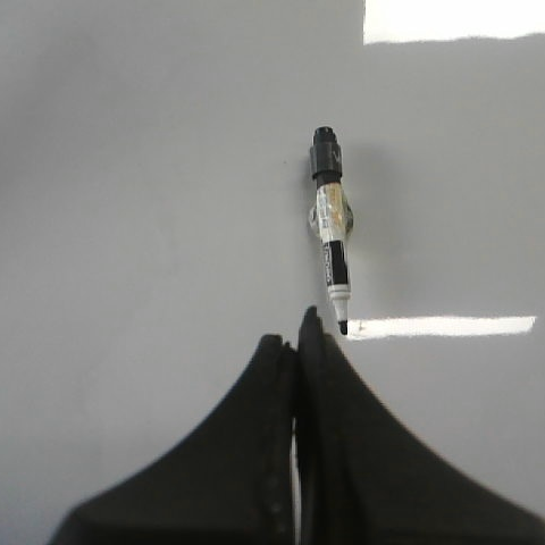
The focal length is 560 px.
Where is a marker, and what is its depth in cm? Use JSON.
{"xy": [329, 233], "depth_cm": 34.9}
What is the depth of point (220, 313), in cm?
36.2
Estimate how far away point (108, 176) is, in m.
0.386
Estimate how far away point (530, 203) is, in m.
0.377
